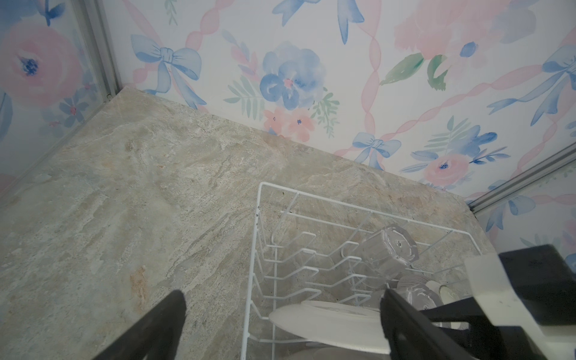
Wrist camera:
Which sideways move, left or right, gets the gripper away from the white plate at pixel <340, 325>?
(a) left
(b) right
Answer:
(a)
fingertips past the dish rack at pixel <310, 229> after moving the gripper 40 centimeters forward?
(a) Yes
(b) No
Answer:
(a)
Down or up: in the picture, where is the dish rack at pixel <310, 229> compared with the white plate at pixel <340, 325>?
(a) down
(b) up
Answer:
(b)
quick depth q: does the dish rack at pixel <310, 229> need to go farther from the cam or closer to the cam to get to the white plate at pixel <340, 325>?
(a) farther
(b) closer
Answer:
(b)
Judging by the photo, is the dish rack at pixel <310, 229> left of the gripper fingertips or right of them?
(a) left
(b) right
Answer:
(b)
